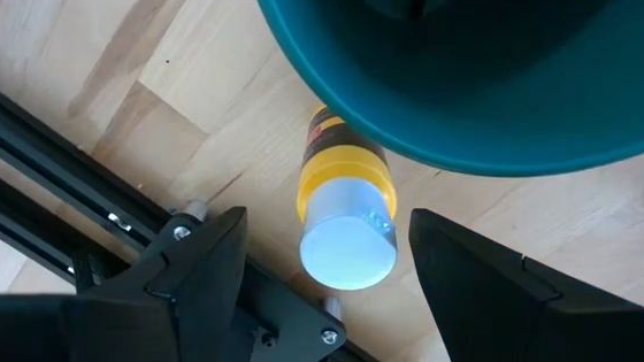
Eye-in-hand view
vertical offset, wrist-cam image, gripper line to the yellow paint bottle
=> up: 0.3 inches
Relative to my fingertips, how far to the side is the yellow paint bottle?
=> right: 0.2 inches
